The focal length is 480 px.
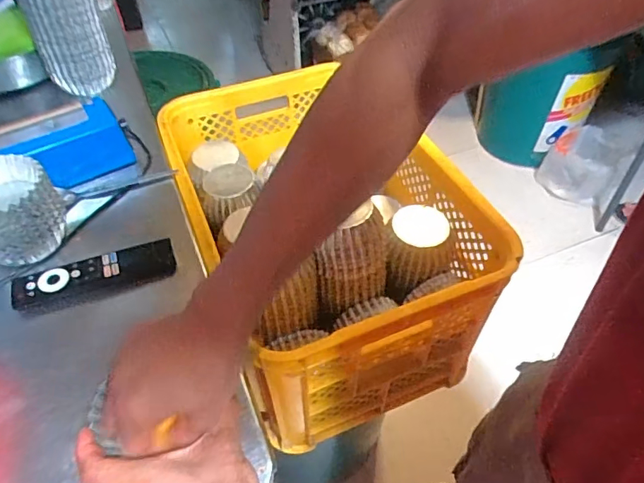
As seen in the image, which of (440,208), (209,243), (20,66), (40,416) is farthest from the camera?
(20,66)

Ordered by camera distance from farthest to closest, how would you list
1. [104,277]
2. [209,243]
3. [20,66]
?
[20,66]
[209,243]
[104,277]

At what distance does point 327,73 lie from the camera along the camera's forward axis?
855 millimetres

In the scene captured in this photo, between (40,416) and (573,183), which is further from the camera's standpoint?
(573,183)

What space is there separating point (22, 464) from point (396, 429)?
3.059ft

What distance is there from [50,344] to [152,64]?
1136mm

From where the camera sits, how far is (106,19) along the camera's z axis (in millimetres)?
992

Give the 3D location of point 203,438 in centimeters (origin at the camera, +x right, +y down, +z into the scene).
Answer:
(-8.9, 14.9, 36.1)

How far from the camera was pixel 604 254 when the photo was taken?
1.546 metres

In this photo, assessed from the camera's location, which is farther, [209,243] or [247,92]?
[247,92]

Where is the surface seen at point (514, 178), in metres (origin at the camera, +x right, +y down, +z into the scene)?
(0.736, -0.242, 1.829)

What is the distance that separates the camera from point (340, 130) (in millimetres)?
323

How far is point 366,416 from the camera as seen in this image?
0.701 meters

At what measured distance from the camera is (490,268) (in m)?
0.626

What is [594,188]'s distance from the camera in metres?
1.731

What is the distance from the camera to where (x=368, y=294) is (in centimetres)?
62.3

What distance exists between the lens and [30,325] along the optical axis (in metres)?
0.491

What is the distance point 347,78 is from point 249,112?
55.7cm

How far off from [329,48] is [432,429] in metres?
1.670

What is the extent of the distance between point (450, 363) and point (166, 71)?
118.6cm

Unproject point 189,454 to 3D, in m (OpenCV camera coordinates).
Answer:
(-0.098, 0.158, 0.354)

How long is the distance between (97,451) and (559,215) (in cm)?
179.6

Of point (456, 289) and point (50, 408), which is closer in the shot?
point (50, 408)
